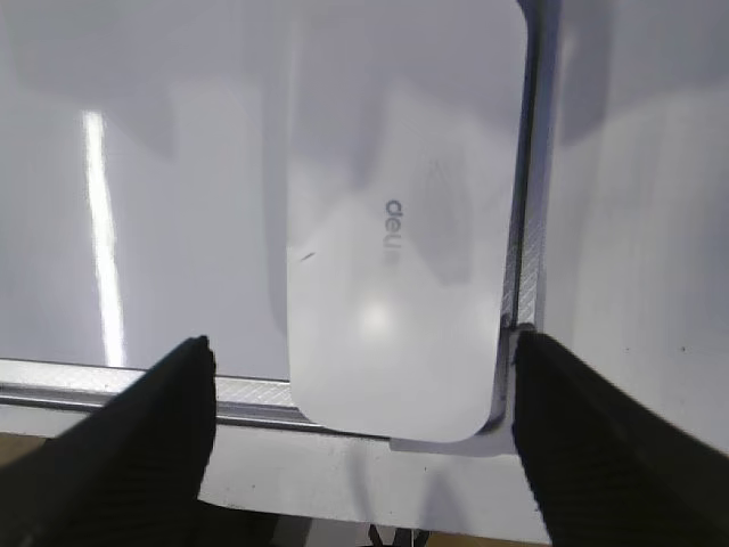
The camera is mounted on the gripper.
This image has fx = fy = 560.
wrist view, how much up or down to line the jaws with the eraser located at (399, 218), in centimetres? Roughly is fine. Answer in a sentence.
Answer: Aligning the fingers with the eraser located at (399, 218), as seen in the wrist camera, takes a vertical move of 2 cm up.
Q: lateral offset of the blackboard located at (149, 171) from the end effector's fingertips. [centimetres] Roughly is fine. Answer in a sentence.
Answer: With respect to the gripper tips, the lateral displacement of the blackboard located at (149, 171) is 7 cm to the left.
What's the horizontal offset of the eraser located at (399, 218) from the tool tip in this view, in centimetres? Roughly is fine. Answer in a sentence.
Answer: Measured left/right from the fingertips, the eraser located at (399, 218) sits 1 cm to the right.
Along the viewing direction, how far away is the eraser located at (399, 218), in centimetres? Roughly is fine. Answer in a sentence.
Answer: From the lens, the eraser located at (399, 218) is about 15 cm away.
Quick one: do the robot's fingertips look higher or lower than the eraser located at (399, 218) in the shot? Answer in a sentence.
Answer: The robot's fingertips are lower in the shot.
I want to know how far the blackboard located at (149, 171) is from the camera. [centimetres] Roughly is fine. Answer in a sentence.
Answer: The camera sees the blackboard located at (149, 171) at a depth of 20 cm.
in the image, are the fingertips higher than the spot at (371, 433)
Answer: Yes.
